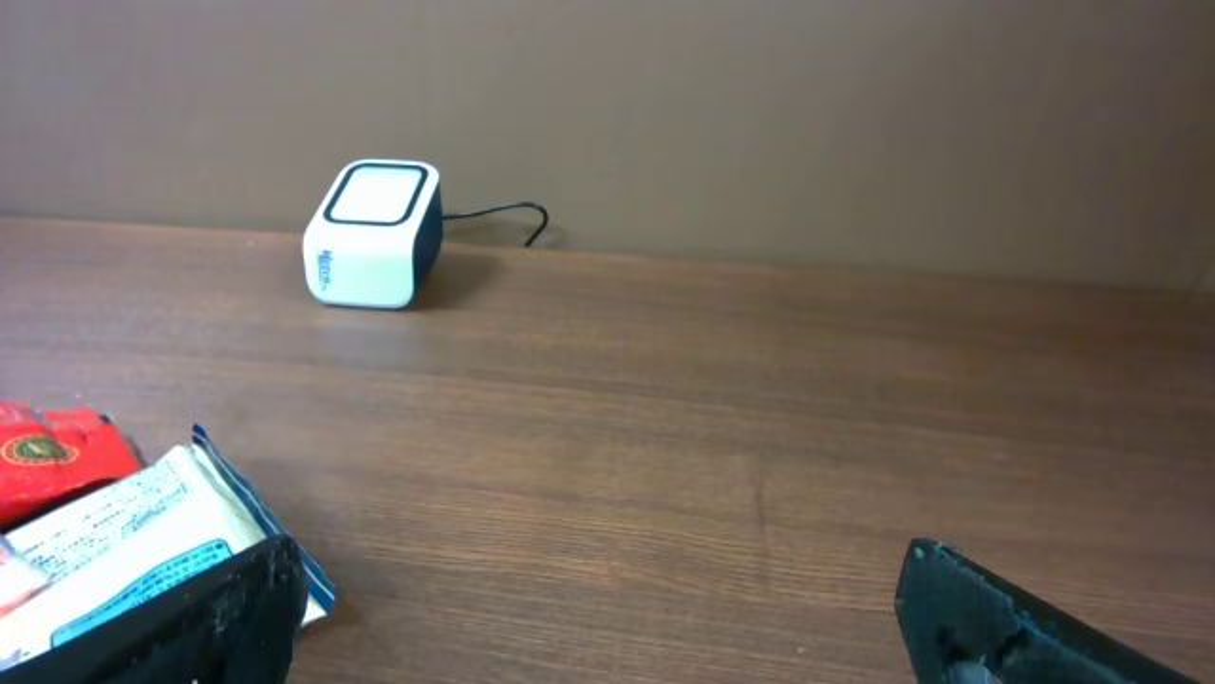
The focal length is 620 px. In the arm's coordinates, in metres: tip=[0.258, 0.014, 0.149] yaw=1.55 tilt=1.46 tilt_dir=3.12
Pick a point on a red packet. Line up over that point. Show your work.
Red packet: pixel (65, 453)
Where the gripper would land: below the picture
Offset right in the picture ~ -0.264 m
Offset up in the picture ~ 0.166 m
Picture right, in the arm's axes = (cos(yaw), sin(yaw)) = (cos(1.55), sin(1.55)) = (0.021, 1.000)
Picture up, in the arm's axes = (-sin(yaw), cos(yaw)) = (-1.000, 0.021)
Move = offset right * picture right + offset up * picture up = -0.264 * (0.021, 1.000) + 0.166 * (-1.000, 0.021) = (-0.172, -0.261) m
Goal = tip + move = (0.258, 0.014) + (-0.172, -0.261) = (0.086, -0.247) m
Length of the move = sqrt((-0.172)**2 + (-0.261)**2) = 0.313 m
Lined up already (within 0.02 m)? 0.313 >= 0.02, so no
